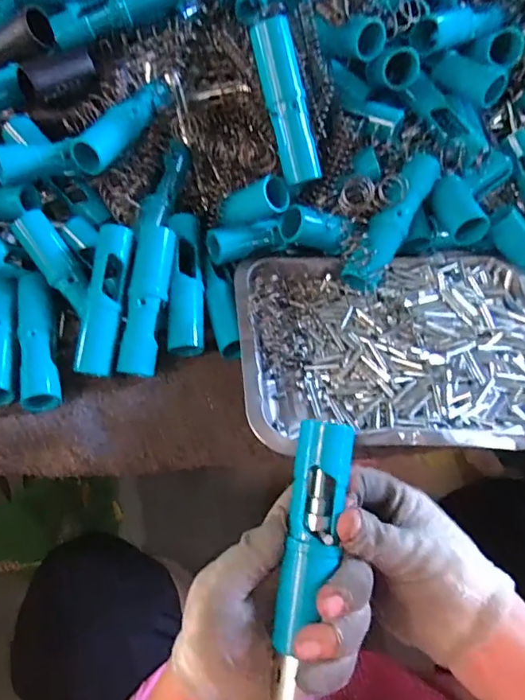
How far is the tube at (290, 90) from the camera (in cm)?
39.1
